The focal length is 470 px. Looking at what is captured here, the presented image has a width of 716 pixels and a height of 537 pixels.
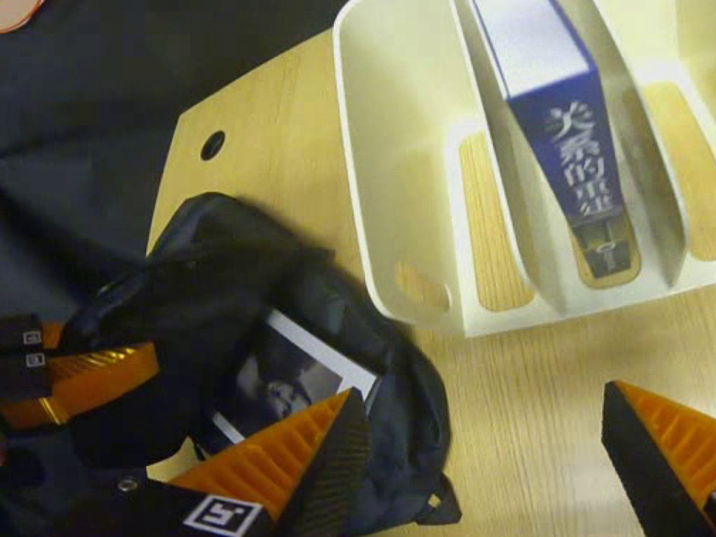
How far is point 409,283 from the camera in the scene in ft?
1.015

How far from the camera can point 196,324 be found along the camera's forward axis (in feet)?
1.153

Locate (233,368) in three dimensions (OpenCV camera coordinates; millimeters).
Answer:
(-126, 113, 431)

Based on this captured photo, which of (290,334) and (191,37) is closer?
(290,334)

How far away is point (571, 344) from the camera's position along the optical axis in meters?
0.298

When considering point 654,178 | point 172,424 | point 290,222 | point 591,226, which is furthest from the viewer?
point 290,222

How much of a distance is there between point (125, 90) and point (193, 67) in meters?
0.140

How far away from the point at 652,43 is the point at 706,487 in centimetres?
37.9

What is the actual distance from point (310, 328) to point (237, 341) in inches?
2.81

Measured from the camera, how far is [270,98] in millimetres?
608

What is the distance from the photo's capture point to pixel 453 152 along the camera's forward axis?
0.400 m

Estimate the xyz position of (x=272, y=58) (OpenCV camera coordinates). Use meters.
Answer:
(-0.151, -0.359, 0.631)

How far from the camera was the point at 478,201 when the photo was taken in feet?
1.229

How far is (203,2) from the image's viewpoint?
47.3 cm

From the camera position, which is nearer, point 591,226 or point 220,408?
point 591,226

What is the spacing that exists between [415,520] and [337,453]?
28.7 cm

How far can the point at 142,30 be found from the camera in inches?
19.89

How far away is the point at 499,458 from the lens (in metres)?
0.310

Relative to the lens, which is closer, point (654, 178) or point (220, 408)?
point (654, 178)

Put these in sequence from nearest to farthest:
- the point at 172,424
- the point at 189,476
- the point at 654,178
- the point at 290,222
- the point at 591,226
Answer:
the point at 189,476, the point at 591,226, the point at 654,178, the point at 172,424, the point at 290,222

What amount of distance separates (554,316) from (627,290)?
58mm

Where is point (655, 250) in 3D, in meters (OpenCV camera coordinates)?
(0.212, -0.010, 0.275)

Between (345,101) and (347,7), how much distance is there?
0.267 ft
